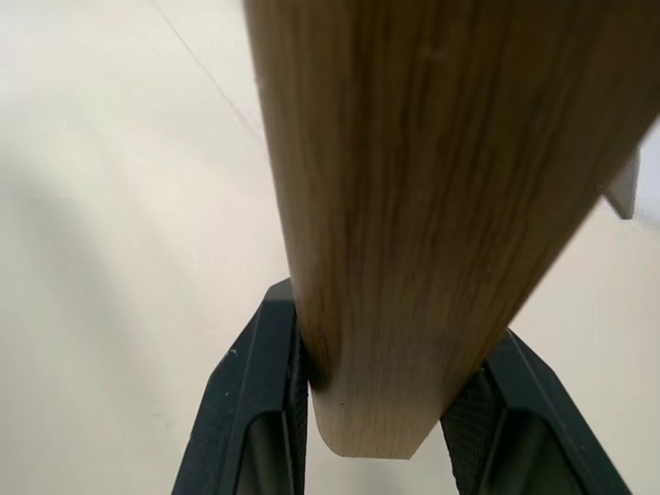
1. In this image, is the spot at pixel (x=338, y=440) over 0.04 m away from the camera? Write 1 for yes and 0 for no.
1
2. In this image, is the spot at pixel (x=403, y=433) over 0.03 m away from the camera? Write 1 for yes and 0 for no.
1
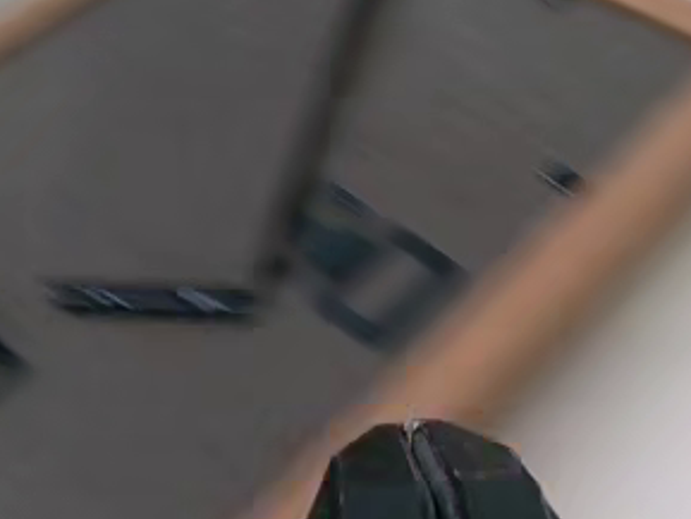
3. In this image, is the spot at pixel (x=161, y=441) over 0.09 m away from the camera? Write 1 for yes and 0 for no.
1
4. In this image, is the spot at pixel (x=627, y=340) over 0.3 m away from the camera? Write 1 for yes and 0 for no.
0
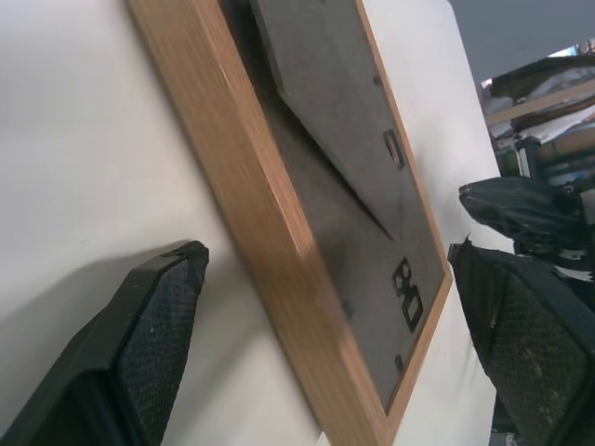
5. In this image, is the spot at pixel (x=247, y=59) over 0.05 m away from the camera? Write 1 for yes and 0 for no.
1
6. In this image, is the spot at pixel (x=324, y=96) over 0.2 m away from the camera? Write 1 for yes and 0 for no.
0
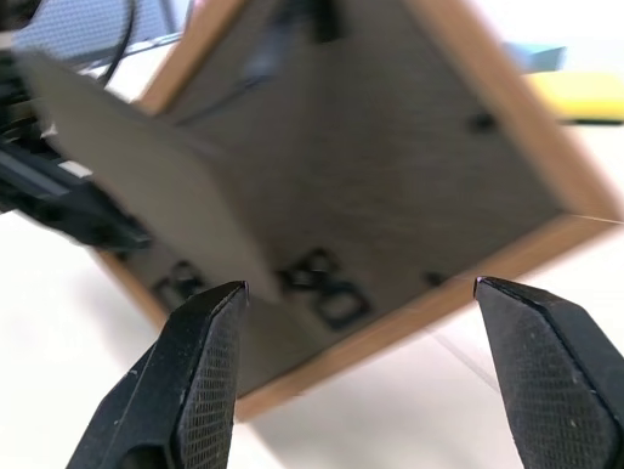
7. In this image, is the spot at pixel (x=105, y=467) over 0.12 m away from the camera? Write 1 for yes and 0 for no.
0
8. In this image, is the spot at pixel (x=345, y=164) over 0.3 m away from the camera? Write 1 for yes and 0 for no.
0
